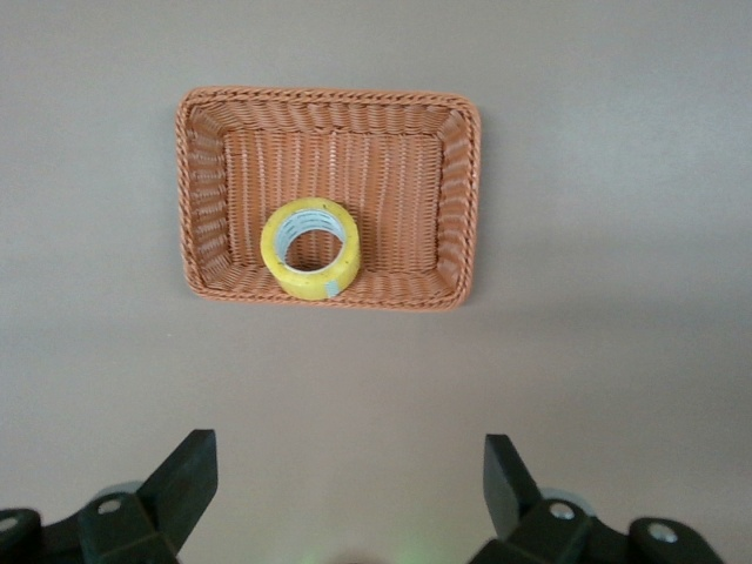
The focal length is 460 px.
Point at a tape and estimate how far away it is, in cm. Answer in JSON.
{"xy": [301, 216], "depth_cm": 54.6}
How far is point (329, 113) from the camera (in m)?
0.532
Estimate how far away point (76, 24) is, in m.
0.556
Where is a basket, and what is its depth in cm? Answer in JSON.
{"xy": [395, 155], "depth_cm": 56.8}
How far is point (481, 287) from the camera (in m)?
0.601
